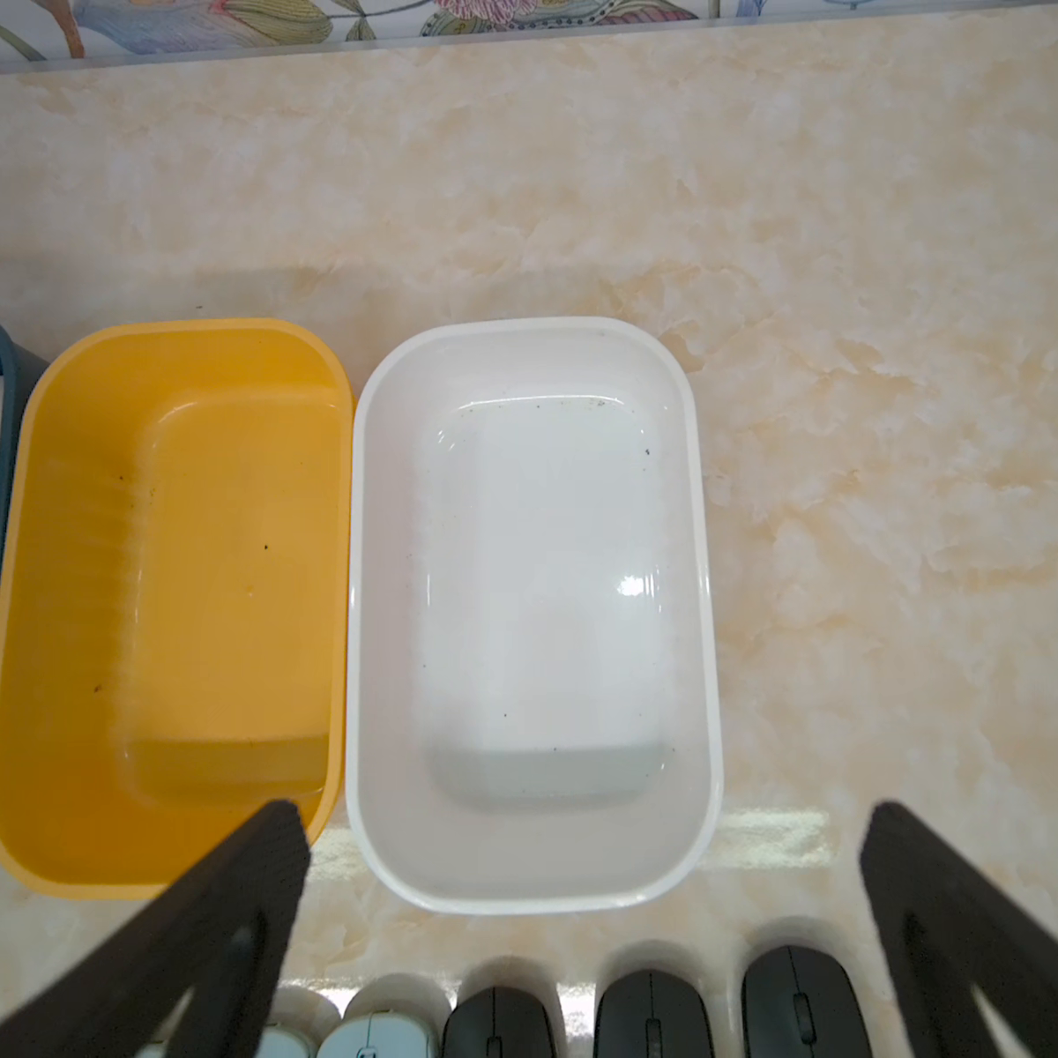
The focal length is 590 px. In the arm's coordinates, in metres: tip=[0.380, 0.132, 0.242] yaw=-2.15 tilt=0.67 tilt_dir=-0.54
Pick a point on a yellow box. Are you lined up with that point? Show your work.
Yellow box: pixel (9, 642)
Spot straight below the gripper: (599, 705)
Offset right in the image ~ -0.269 m
Offset up in the image ~ 0.028 m
Image right, in the arm's axes = (cos(yaw), sin(yaw)) = (cos(-2.15), sin(-2.15)) = (-0.547, -0.837)
Image up, in the arm's axes = (-sin(yaw), cos(yaw)) = (0.837, -0.547)
Move = offset right * image right + offset up * image up = -0.269 * (-0.547, -0.837) + 0.028 * (0.837, -0.547) = (0.171, 0.210) m
Goal = tip + move = (0.380, 0.132) + (0.171, 0.210) = (0.551, 0.342) m
Length of the move = sqrt(0.171**2 + 0.210**2) = 0.271 m
Lined up (within 0.02 m)? 0.271 >= 0.02, so no
